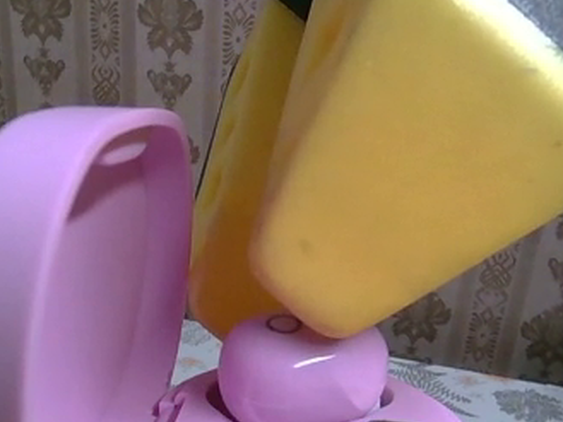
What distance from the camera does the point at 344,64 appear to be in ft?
0.212

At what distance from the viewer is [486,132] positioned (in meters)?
0.063

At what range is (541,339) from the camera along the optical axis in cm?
67.2

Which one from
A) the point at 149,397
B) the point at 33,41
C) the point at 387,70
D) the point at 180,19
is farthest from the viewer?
the point at 33,41

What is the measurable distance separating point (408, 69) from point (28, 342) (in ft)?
0.134

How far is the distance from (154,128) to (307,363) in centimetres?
3.1

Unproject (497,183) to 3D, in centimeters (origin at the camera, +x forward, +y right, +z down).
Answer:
(6.5, 2.1, -0.3)

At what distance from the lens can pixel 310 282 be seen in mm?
70

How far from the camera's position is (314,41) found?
8.1cm

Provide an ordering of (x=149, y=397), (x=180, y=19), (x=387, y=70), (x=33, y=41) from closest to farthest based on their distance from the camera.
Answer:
(x=387, y=70), (x=149, y=397), (x=180, y=19), (x=33, y=41)

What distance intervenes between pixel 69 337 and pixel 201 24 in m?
0.632

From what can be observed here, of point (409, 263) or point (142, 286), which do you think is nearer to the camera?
point (409, 263)

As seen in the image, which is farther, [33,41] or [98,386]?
[33,41]

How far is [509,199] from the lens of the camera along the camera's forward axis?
0.065 metres

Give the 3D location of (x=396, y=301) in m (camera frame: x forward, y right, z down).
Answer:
(0.070, 0.012, 0.010)

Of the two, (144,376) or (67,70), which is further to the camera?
(67,70)

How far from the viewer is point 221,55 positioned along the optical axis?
0.672m

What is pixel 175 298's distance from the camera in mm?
95

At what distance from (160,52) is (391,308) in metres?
0.652

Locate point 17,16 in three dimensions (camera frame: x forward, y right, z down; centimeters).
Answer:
(71.4, -27.4, -20.1)

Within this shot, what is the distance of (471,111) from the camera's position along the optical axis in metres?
0.063

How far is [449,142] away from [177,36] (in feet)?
2.122
